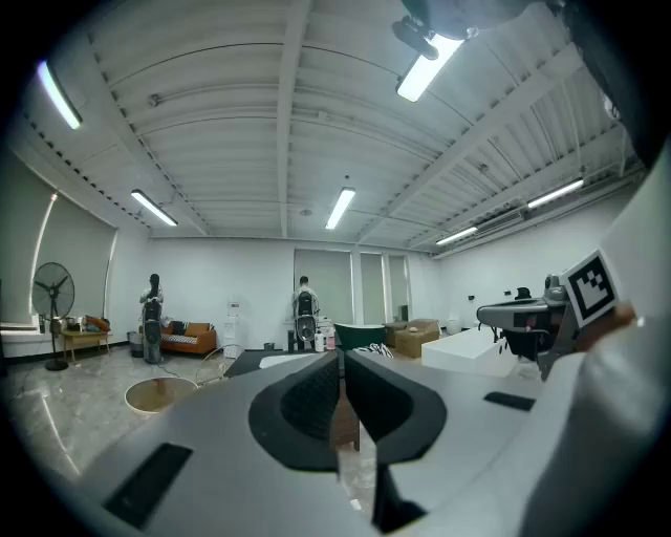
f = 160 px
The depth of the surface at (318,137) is 1.4m.
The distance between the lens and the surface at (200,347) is 2.2m.
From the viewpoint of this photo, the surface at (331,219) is 2.6m away.
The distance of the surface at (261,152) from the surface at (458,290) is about 5.8m.
